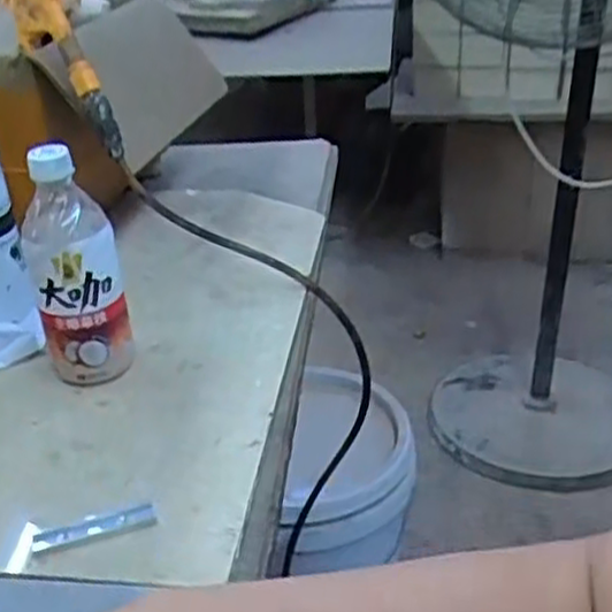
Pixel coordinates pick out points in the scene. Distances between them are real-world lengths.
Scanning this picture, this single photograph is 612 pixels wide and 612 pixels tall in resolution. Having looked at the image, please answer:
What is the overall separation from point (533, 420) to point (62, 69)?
1.176m

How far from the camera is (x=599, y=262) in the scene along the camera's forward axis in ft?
7.713

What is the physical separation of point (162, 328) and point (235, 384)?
0.351 ft

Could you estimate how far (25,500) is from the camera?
56.4cm

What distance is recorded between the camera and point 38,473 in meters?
0.588

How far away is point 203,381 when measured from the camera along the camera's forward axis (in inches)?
26.61

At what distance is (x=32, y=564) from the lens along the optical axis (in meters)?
0.513

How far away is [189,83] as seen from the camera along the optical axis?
3.228 ft

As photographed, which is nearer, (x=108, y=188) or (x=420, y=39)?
(x=108, y=188)

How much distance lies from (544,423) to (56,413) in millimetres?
1201

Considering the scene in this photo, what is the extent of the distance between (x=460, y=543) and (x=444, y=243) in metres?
1.174

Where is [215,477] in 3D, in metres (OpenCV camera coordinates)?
(-0.062, 0.118, 0.575)

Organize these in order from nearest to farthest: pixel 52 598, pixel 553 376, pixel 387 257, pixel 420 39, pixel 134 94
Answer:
pixel 52 598, pixel 134 94, pixel 553 376, pixel 420 39, pixel 387 257

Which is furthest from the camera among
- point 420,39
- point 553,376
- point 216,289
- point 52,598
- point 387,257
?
point 387,257

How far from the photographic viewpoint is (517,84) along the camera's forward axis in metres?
2.088

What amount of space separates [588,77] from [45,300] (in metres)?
1.268

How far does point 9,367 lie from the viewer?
0.705m

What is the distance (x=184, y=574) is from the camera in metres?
0.497

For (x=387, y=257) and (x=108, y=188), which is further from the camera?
(x=387, y=257)

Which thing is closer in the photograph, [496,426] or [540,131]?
[496,426]

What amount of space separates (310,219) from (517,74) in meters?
1.372

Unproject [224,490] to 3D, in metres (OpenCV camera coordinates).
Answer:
(-0.054, 0.124, 0.562)

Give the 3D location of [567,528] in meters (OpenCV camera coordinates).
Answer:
(0.471, 0.401, 1.533)
